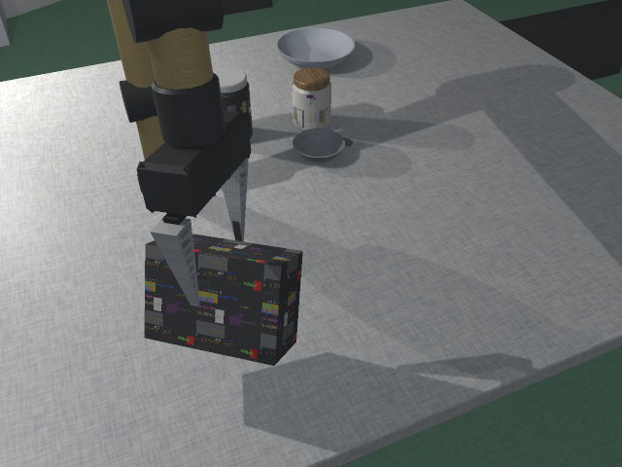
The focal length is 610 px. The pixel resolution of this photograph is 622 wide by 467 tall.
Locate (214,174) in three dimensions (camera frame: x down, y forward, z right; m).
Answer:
(-0.054, 0.559, -0.088)

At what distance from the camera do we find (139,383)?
2.540 feet

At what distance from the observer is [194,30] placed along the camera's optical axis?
19.50 inches

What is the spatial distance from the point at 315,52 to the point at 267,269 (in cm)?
96.6

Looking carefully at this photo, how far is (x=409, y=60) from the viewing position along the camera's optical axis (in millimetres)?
1432

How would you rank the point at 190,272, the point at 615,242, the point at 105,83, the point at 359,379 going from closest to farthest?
the point at 190,272, the point at 359,379, the point at 615,242, the point at 105,83

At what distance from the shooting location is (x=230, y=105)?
43.56 inches

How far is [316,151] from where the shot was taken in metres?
1.149

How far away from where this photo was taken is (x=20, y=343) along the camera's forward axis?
0.822 metres

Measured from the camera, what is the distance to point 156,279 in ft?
2.161

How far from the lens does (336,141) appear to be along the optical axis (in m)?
1.150

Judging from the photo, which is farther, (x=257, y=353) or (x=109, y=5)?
(x=109, y=5)

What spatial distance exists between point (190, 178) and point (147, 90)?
470mm

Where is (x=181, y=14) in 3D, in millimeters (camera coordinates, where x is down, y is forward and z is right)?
(-170, 476, -101)

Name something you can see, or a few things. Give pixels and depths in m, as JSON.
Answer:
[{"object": "jar", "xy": [311, 98], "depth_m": 1.149}, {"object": "bowl", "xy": [315, 47], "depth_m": 1.469}, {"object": "box", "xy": [229, 298], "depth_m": 0.635}]

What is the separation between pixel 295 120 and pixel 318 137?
0.068 m

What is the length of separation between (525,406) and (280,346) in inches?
41.51

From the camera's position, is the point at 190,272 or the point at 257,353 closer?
the point at 190,272
